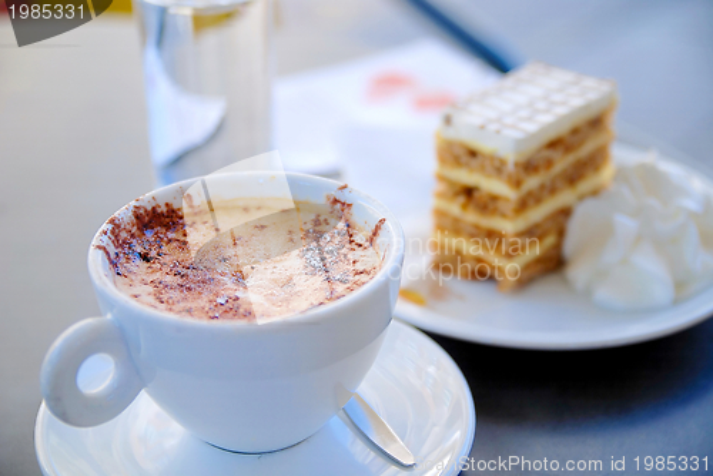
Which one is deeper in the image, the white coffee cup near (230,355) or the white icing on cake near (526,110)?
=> The farther one is the white icing on cake.
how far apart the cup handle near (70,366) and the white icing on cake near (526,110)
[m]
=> Close to 0.260 m.
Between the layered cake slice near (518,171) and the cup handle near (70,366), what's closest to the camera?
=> Looks like the cup handle.
